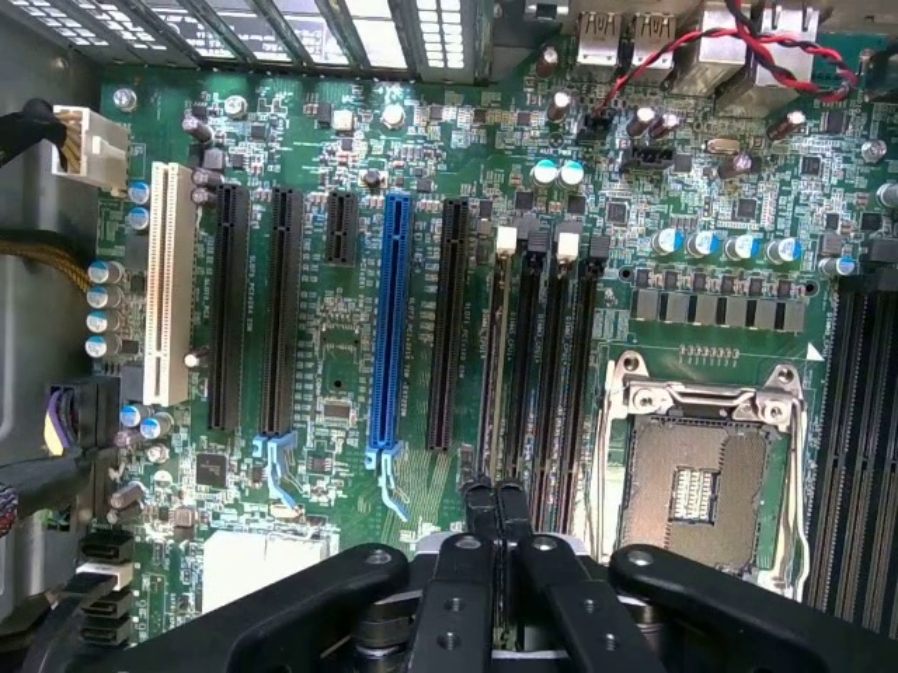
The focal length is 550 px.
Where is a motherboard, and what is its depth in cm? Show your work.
Location: (394, 293)
Edges: (97, 355), (837, 309)
Size in the image = sqrt((837 - 97)^2 + (355 - 309)^2) = 741 px
True size ≈ 27.1 cm
Depth = focal length * true size / size in the image = 550 * 27.1 / 741 = 20.1 cm
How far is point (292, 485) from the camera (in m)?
0.211
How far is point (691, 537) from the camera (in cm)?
20.3
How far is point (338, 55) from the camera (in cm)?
18.5
